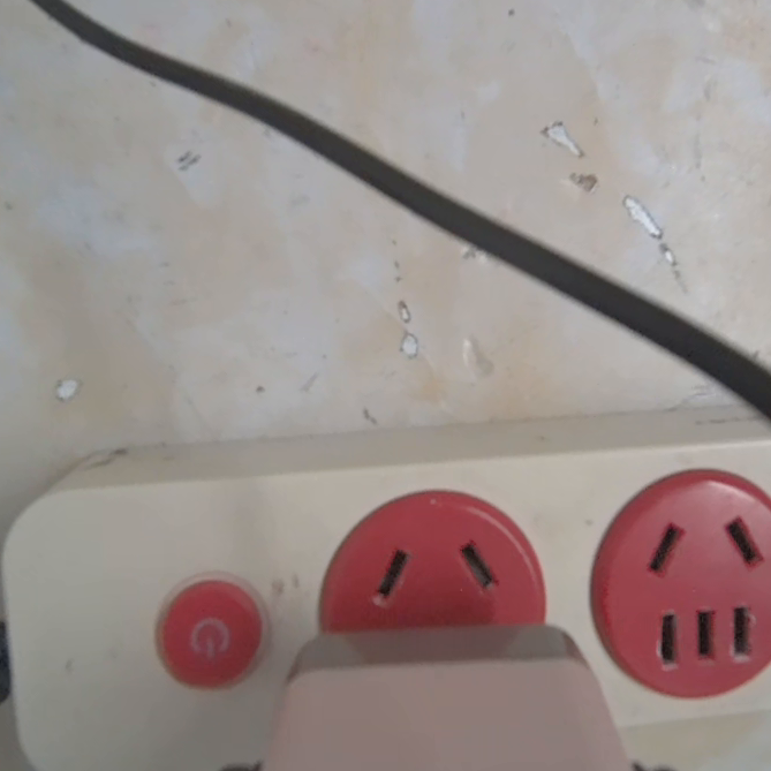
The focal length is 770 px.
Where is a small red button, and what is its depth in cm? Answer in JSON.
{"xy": [209, 624], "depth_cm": 11.8}
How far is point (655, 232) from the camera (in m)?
0.150
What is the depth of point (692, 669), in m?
0.126
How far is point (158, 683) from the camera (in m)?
0.119
